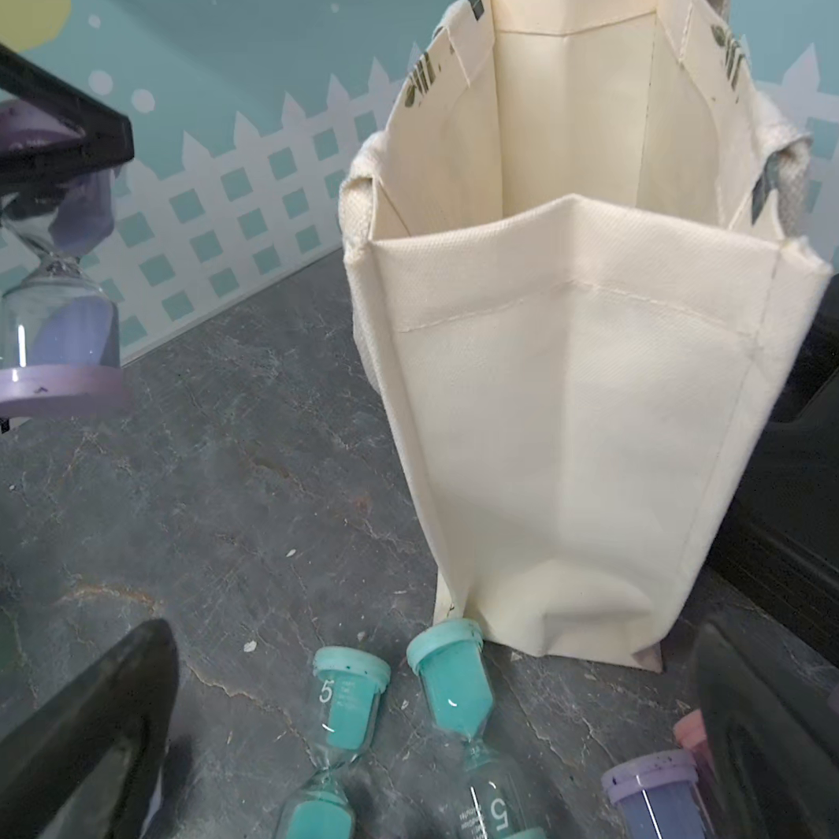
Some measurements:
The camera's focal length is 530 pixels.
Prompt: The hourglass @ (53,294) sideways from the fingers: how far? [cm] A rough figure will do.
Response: 14 cm left.

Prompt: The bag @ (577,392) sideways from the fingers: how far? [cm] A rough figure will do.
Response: 5 cm right.

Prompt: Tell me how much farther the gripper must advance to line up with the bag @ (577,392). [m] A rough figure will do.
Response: 0.10 m.

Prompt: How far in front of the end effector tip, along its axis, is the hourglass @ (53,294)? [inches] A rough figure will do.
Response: 4 in.

